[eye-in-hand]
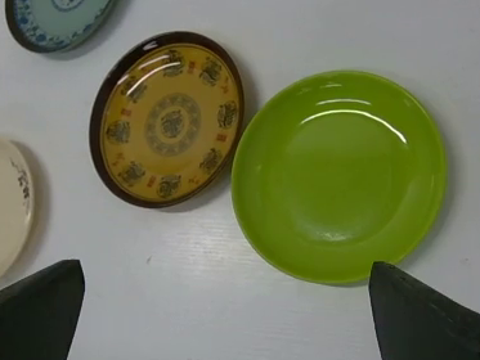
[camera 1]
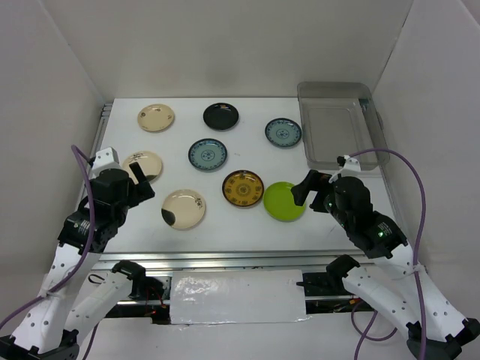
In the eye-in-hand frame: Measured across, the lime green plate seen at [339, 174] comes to 15.2 centimeters.
